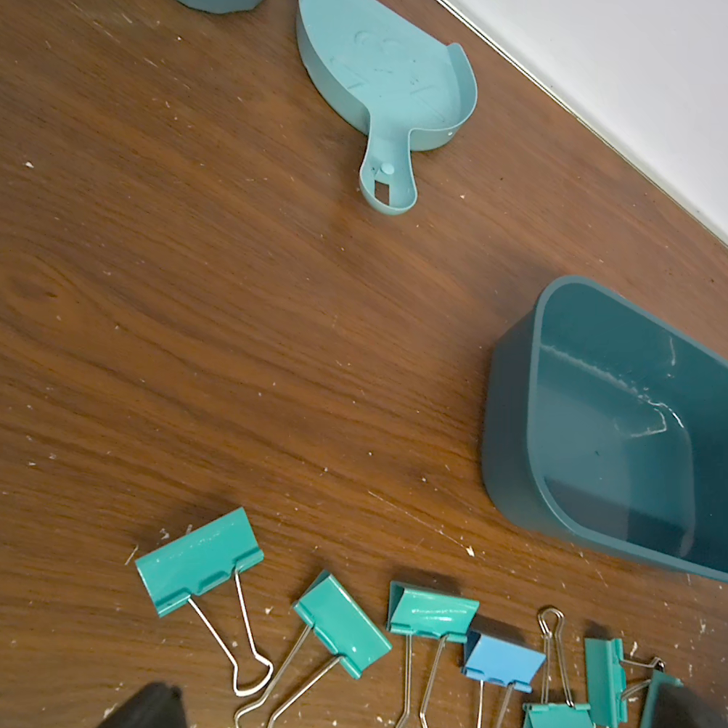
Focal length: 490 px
Operator: Which way should the end effector shift to line up with the teal binder clip at (329, 611), left or right? Use a full sentence.
Robot: The lateral correction needed for the teal binder clip at (329, 611) is to the left.
Operator: Report the horizontal and vertical correction that brings the gripper in line with the light-teal dustpan at (392, 79). I need it in centimeters. Use a full sentence.
Robot: For a straight-on approach to the light-teal dustpan at (392, 79), shift the end effector 1.3 centimeters to the left and 13.1 centimeters up.
Operator: The teal binder clip at (329, 611): still ahead of the fingertips after they advance 7 centimeters in the direction they face? Yes or no?
Robot: Yes
Operator: Is the light-teal dustpan at (392, 79) beyond where the jaws end up after a 16 centimeters advance along their pointing direction? Yes or no?
Robot: Yes
